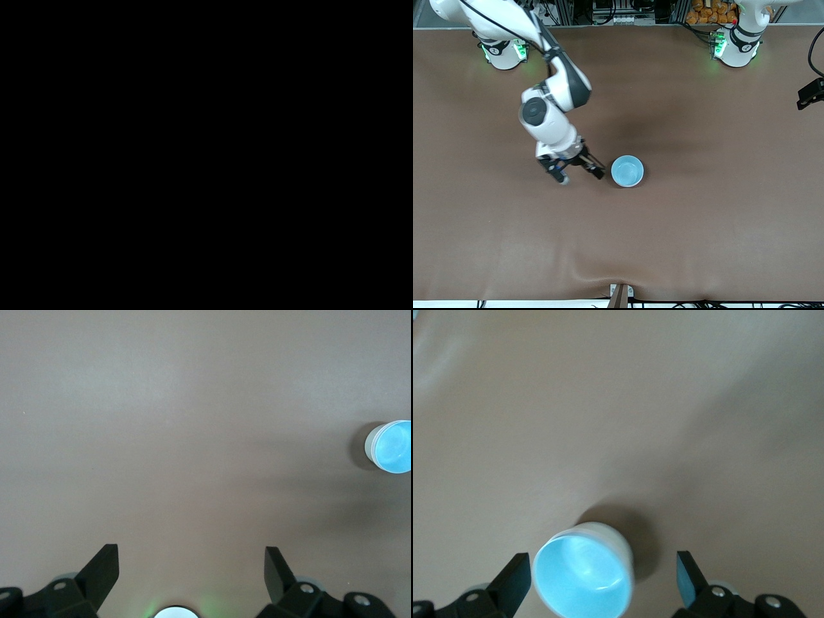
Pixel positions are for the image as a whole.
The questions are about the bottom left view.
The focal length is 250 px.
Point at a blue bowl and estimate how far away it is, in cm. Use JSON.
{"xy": [391, 446], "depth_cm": 56.2}
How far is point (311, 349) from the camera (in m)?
0.564
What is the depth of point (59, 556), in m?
0.672
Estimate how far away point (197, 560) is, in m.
0.672
